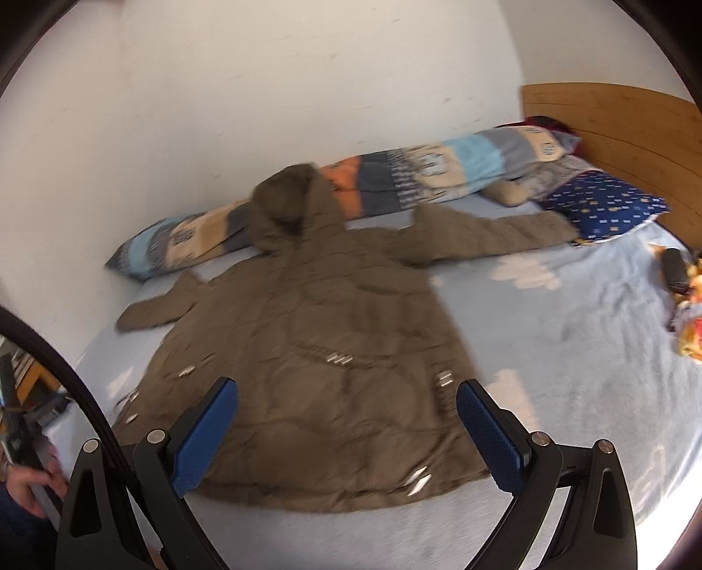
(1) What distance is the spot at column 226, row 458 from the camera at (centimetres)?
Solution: The distance between the lens and the spot at column 226, row 458 is 18.0 cm.
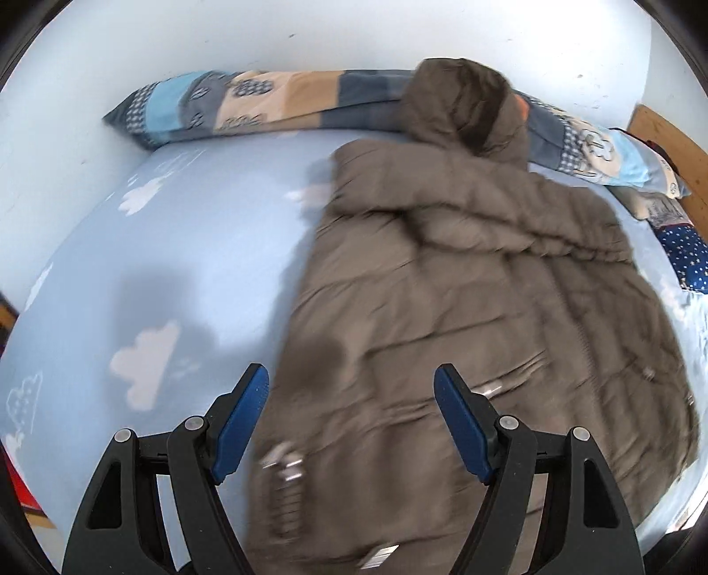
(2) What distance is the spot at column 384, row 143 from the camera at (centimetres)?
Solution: The distance between the lens and the spot at column 384, row 143 is 31.4 cm.
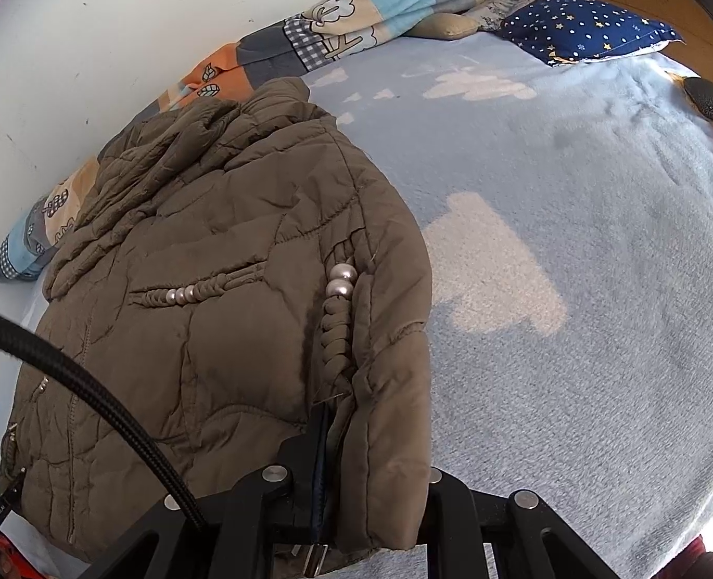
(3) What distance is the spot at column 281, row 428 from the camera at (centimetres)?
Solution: The distance between the lens and the spot at column 281, row 428 is 12.1 cm.
